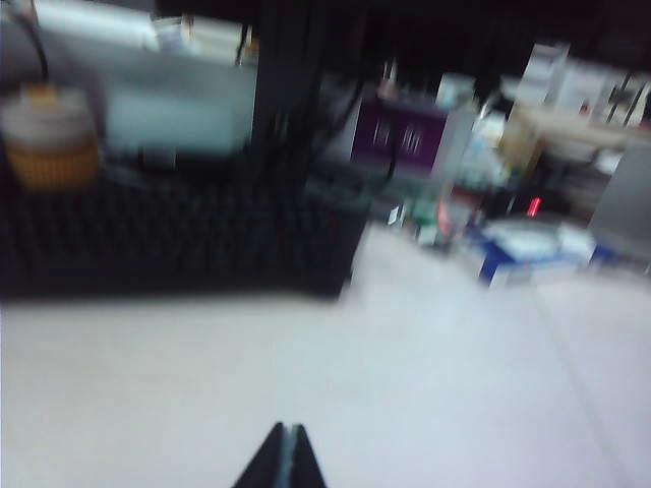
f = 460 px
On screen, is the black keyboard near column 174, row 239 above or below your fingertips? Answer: Above.
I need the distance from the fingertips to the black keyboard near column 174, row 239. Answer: 381 millimeters.
